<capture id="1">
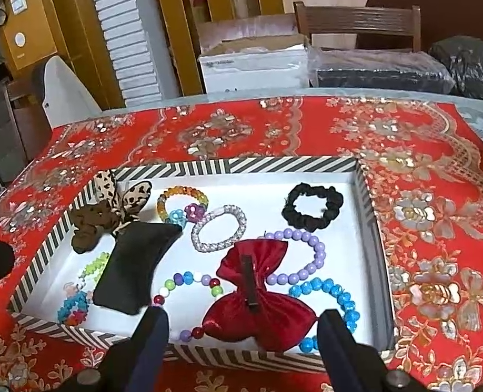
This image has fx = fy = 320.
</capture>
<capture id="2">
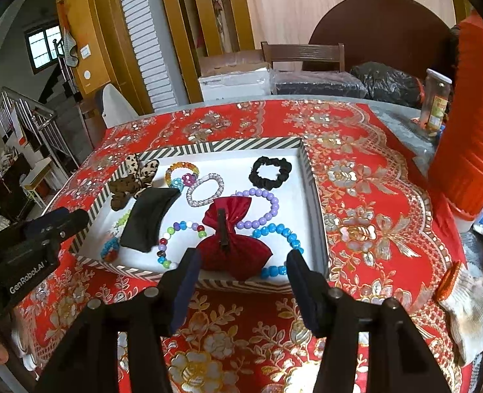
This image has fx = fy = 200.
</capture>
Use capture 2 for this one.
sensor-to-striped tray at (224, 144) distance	13 inches
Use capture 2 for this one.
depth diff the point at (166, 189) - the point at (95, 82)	-24 inches
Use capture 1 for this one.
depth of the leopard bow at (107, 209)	14 inches
